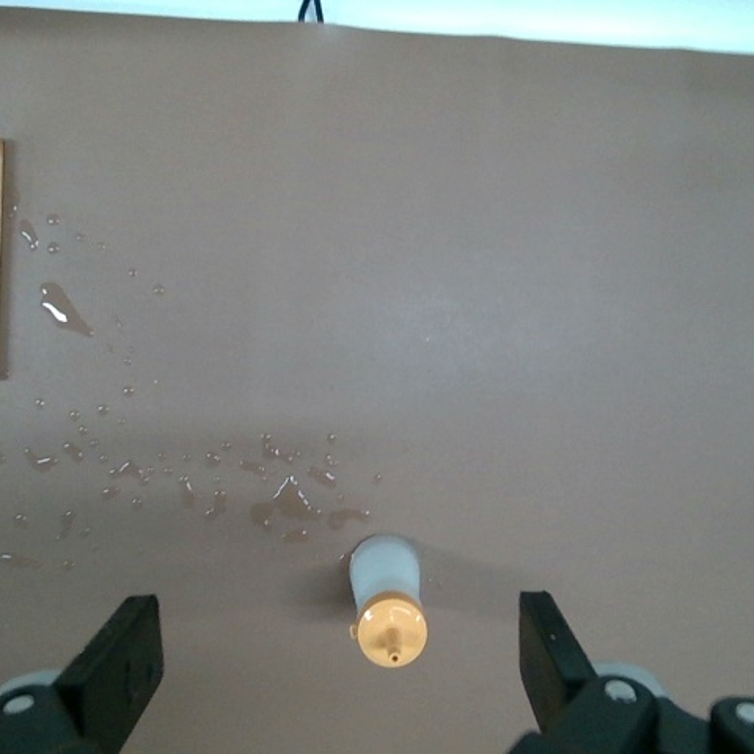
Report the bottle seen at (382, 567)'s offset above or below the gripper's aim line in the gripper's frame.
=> Down 6.1 inches
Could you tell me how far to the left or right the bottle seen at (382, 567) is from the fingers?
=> Right 0.6 inches
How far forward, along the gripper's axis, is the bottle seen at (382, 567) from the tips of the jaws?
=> 14.7 inches
